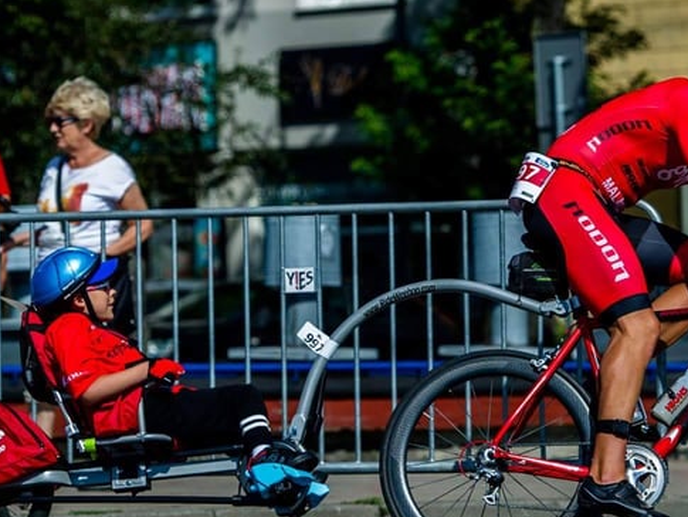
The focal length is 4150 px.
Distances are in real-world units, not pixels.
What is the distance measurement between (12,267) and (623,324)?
844 cm

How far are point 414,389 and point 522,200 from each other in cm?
72

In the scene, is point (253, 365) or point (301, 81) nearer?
point (253, 365)

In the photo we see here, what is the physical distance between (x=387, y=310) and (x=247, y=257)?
0.59m

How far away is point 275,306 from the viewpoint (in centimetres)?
1683

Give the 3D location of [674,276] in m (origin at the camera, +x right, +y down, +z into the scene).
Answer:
(1.08, 0.06, 13.59)

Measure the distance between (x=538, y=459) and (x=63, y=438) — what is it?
2.66 metres

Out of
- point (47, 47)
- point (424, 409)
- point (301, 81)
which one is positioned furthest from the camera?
point (301, 81)

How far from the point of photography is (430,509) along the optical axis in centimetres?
1347

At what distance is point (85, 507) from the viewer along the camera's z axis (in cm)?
1797

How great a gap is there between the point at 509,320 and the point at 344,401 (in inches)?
45.1

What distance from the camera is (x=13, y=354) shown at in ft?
67.4

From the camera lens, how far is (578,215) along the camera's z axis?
43.2 feet

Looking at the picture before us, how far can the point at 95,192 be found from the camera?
59.4ft

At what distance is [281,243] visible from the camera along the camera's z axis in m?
16.5

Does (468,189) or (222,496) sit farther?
(468,189)

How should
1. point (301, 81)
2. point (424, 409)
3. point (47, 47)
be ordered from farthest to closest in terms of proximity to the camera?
1. point (301, 81)
2. point (47, 47)
3. point (424, 409)

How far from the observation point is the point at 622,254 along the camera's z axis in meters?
13.1

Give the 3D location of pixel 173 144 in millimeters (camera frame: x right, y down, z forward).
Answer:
(-1793, -1203, 43782)

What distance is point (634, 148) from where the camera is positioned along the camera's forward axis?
1324cm

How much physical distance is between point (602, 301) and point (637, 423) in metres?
0.49

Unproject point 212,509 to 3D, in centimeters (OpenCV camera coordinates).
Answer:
(-56, 106, 1762)

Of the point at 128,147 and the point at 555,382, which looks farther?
the point at 128,147
